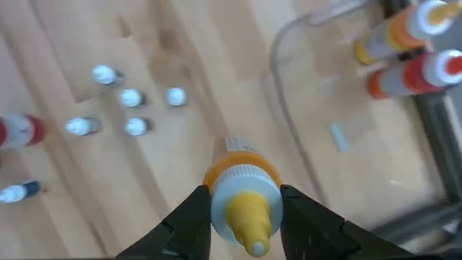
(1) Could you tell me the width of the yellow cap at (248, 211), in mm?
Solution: 14 mm.
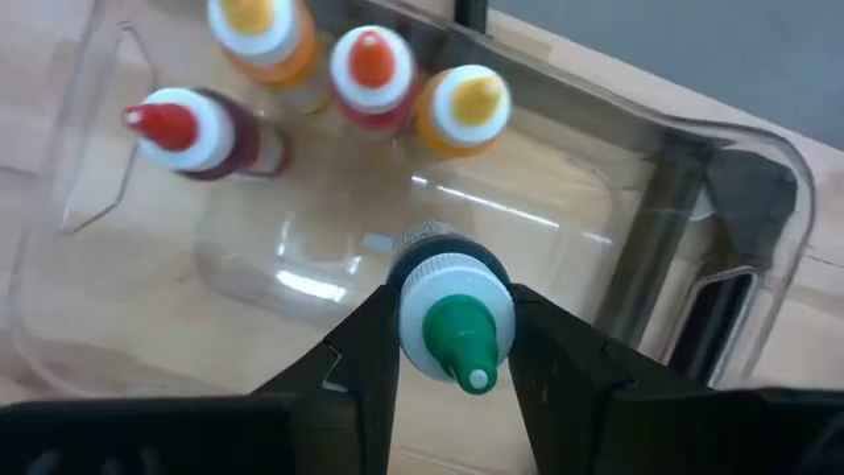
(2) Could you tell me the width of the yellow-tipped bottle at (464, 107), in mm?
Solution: 32 mm.
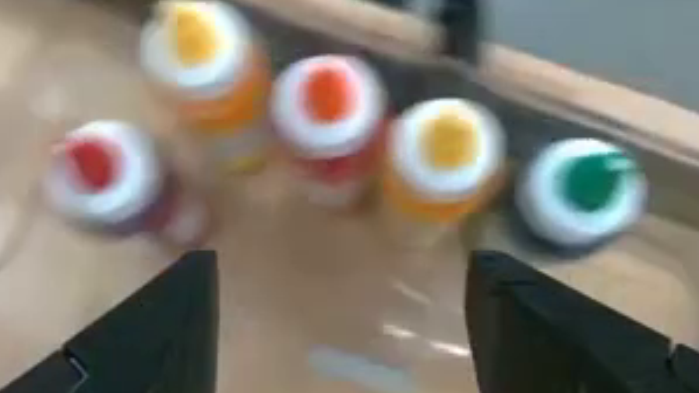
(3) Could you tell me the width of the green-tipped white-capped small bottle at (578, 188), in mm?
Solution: 32 mm.
